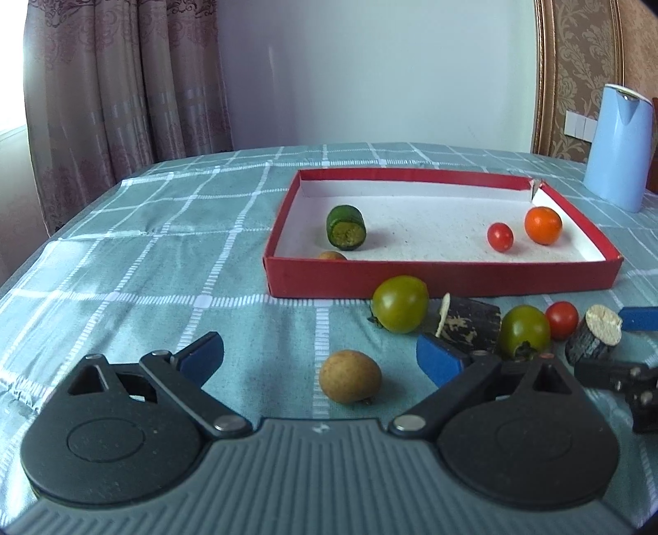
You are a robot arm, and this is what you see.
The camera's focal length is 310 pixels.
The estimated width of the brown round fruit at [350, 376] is three centimetres.
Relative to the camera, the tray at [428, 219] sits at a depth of thirty centimetres.
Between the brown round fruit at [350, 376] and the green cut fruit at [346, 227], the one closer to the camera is the brown round fruit.
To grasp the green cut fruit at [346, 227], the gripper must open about three centimetres.
